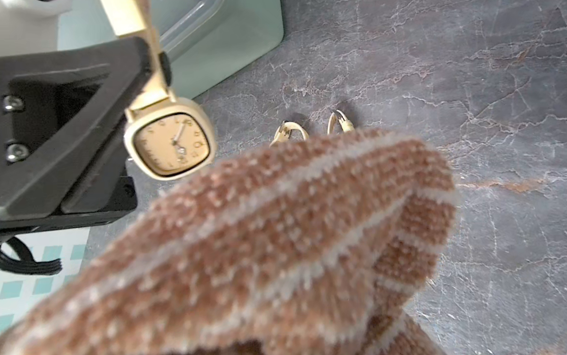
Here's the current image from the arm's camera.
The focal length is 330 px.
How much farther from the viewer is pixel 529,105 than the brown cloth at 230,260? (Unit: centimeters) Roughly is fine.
The gap is 18 centimeters.
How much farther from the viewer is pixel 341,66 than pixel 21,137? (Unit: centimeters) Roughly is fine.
The gap is 19 centimeters.
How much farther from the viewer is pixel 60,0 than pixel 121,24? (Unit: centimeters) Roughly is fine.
The gap is 5 centimeters.
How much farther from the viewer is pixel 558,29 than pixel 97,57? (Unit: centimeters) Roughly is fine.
The gap is 9 centimeters.
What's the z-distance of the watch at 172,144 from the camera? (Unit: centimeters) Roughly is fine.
Looks like 14 centimeters.
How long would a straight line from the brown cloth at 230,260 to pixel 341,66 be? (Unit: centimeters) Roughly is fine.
31 centimeters or so.
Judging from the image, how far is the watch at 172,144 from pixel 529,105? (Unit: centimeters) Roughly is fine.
About 24 centimeters.
